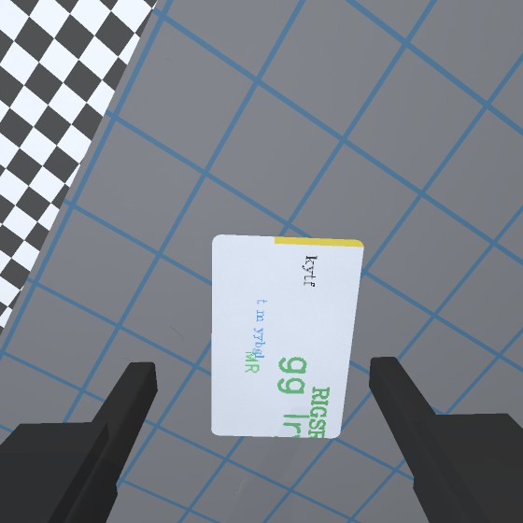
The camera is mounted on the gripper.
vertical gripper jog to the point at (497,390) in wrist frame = 31 millimetres down
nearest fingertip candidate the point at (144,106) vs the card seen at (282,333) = The card seen at (282,333)
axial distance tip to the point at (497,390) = 36 millimetres
